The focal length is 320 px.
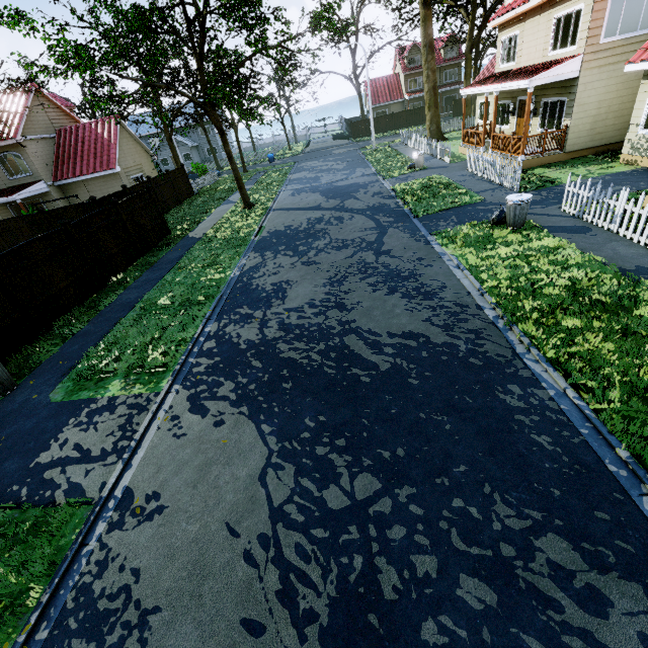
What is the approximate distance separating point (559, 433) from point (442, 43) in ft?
190

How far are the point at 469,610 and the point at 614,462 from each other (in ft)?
8.35

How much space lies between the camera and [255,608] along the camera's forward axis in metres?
3.39

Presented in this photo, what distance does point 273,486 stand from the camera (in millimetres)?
4480

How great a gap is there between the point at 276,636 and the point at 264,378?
153 inches

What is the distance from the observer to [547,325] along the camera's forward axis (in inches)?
236

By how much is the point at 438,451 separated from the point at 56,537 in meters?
5.33

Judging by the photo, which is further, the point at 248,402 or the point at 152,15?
the point at 152,15

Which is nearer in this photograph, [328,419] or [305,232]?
[328,419]

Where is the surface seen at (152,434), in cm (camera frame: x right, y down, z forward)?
(-306, 197, 577)

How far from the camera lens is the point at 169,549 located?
159 inches

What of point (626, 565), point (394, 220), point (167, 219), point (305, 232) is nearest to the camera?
point (626, 565)

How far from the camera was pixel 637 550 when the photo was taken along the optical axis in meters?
3.21

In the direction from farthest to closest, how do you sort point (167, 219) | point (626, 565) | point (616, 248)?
1. point (167, 219)
2. point (616, 248)
3. point (626, 565)

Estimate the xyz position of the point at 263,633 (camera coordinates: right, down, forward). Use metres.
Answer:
(-0.60, 3.06, 3.21)

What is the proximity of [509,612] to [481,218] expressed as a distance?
11013 mm

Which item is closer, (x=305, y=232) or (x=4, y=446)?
(x=4, y=446)

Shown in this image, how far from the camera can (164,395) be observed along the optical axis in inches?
259

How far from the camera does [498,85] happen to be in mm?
15484

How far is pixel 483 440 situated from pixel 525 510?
37.2 inches

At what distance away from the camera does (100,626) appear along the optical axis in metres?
3.52

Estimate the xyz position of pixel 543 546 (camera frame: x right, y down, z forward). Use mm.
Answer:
(2281, 2312, 3371)

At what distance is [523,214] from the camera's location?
944 cm
